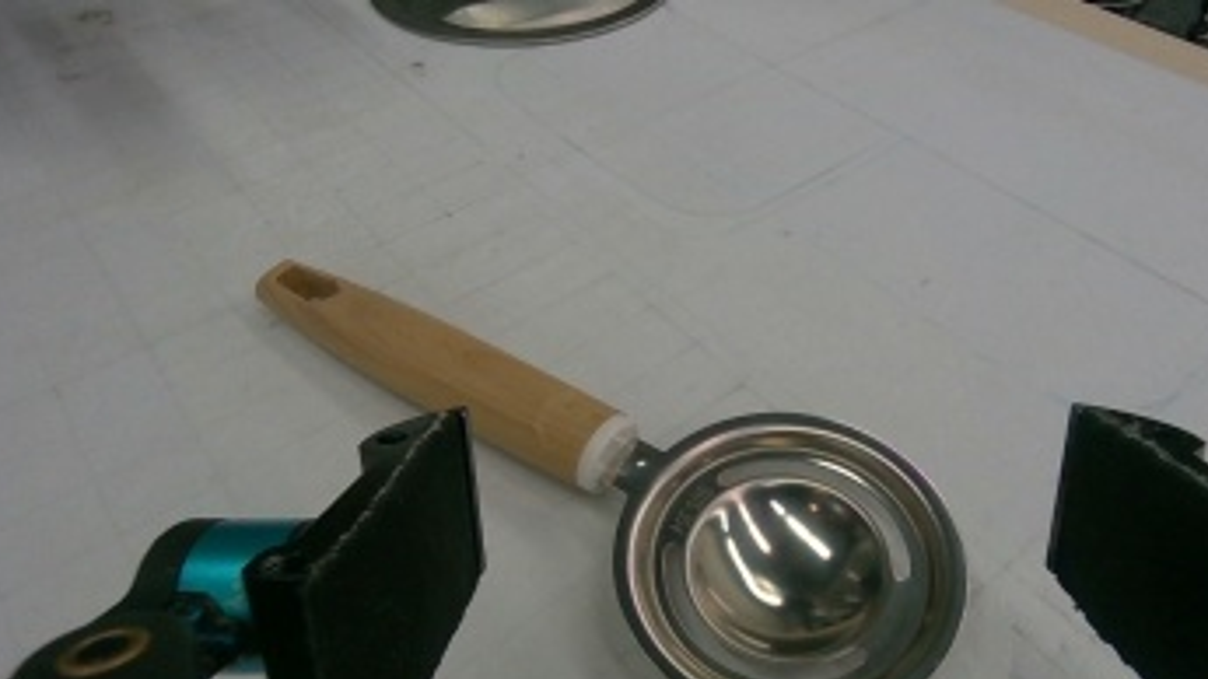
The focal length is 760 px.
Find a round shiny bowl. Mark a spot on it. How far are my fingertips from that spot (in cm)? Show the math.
Where the fingertips would meet: pixel (745, 463), depth ≈ 11.2 cm
Round shiny bowl: pixel (786, 544), depth ≈ 16.5 cm
Ahead = object depth − fingertip depth = 16.5 − 11.2 = 5.3 cm
Right of the fingertips ≈ 1.3 cm
Down from the fingertips ≈ 2.1 cm
Straight-line distance = √(ahead² + right² + down²) = √(5.3² + 1.3² + 2.1²) = 5.8 cm
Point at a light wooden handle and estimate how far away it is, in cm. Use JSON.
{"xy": [414, 355], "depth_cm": 18.5}
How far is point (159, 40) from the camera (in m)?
0.325
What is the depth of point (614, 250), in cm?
24.0
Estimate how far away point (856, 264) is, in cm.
23.9
